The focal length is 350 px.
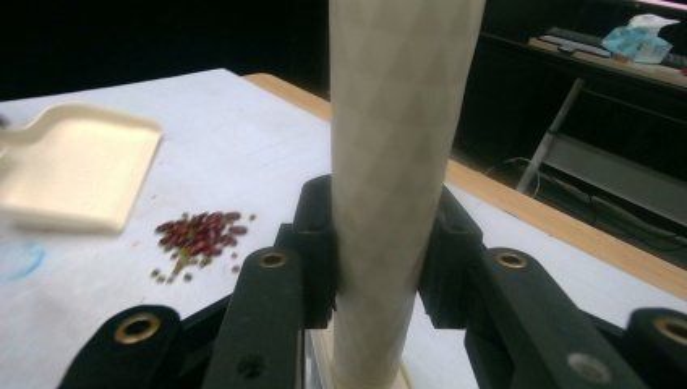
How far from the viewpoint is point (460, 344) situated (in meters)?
0.256

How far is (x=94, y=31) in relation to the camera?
924mm

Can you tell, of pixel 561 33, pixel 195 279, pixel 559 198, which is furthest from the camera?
pixel 559 198

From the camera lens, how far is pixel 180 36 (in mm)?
1132

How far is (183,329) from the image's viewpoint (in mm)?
63

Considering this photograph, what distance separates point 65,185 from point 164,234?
112 millimetres

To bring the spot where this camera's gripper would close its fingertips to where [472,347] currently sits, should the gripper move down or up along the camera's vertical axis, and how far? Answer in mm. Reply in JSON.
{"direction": "down", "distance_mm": 26}

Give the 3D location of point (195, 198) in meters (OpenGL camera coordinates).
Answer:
(-0.145, -0.004, -0.345)

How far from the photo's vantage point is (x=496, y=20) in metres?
1.624

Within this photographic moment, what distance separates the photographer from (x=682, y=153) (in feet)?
4.104

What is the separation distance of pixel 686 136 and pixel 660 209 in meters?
0.293

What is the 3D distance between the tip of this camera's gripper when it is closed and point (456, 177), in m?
0.402

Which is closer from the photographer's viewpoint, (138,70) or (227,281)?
(227,281)

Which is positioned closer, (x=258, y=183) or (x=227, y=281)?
(x=227, y=281)

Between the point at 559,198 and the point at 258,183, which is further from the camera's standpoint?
the point at 559,198

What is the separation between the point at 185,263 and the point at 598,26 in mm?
1680

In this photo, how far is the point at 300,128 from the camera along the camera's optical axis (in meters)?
0.498

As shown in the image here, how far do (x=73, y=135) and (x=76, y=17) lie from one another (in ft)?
2.416

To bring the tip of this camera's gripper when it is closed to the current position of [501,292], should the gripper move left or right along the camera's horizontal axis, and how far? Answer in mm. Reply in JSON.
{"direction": "right", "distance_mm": 19}

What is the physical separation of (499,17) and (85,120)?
174.1cm

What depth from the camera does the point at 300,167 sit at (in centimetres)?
41.8

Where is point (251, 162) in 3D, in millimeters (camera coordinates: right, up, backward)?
(-106, 37, -412)

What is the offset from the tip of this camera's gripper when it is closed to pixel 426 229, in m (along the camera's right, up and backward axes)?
(0.010, -0.001, 0.034)

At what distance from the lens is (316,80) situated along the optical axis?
5.197ft

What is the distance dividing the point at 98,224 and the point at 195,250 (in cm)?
8.6

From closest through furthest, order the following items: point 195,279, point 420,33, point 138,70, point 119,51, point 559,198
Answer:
1. point 420,33
2. point 195,279
3. point 119,51
4. point 138,70
5. point 559,198

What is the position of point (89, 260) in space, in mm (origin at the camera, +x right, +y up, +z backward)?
(-195, -51, -269)
